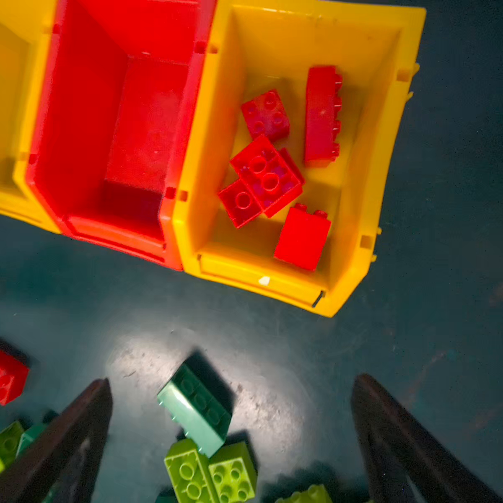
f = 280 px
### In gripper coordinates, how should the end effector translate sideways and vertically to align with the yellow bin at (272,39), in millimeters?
Right: 30 mm, up: 118 mm

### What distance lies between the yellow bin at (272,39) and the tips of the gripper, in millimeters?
208 mm

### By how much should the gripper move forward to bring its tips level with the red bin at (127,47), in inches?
9.2 in

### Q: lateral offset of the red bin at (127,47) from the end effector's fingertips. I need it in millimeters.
Left: 88 mm

